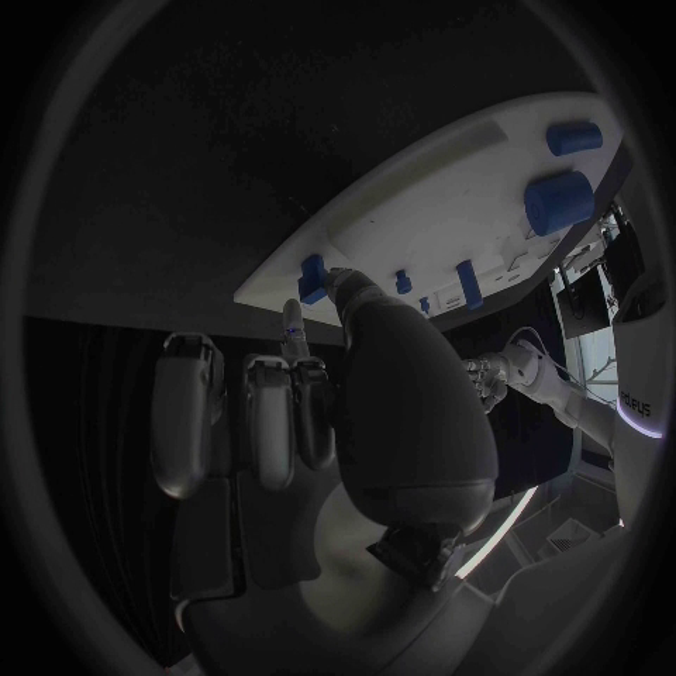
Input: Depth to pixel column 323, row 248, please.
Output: 5.2 inches
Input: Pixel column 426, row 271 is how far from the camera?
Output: 6.4 inches
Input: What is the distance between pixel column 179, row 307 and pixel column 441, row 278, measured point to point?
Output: 11.2 inches
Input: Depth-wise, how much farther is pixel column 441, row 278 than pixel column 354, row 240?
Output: 2.9 inches
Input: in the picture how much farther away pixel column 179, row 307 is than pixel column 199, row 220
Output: 2.8 inches
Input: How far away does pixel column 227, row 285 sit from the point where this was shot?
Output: 6.1 inches
